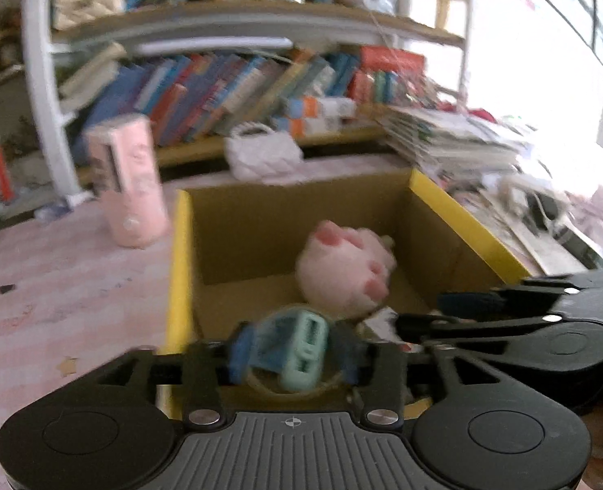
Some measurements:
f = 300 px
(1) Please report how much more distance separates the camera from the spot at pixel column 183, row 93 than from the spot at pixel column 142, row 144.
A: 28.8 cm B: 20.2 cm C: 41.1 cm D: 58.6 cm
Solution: B: 20.2 cm
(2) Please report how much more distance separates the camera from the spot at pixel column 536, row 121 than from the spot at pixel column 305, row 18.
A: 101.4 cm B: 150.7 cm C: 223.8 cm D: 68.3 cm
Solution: D: 68.3 cm
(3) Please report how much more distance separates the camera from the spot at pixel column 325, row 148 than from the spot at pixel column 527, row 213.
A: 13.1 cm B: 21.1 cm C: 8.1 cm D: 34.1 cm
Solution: B: 21.1 cm
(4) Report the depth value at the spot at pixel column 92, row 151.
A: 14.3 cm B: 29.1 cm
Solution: B: 29.1 cm
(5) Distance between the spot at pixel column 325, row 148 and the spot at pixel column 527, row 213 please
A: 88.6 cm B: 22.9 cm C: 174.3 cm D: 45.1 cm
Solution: D: 45.1 cm
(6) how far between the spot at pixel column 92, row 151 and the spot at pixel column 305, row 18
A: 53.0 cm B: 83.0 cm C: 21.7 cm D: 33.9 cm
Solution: A: 53.0 cm
